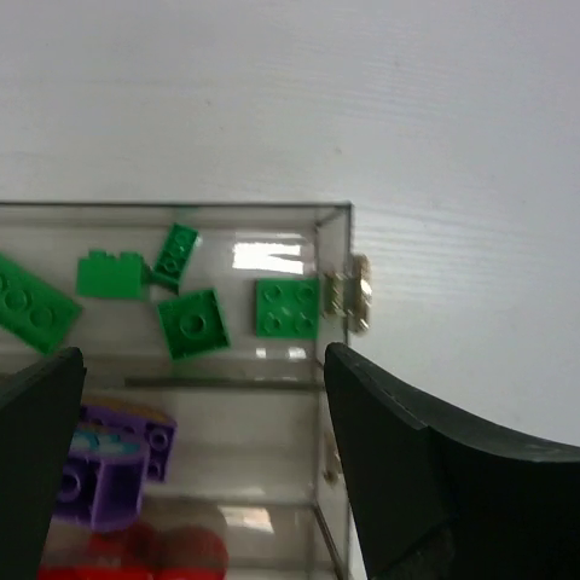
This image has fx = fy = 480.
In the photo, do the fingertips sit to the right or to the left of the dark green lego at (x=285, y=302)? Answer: left
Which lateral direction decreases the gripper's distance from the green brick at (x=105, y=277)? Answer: left
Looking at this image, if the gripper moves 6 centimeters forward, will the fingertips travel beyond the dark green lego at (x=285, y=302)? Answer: nope
